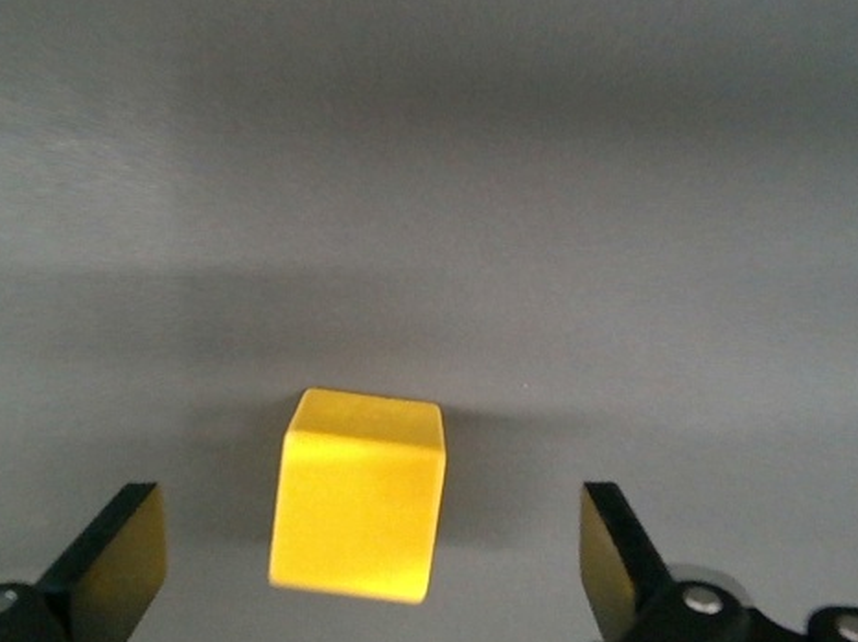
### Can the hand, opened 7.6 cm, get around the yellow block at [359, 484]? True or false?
true

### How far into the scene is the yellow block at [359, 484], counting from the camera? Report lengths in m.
0.213 m

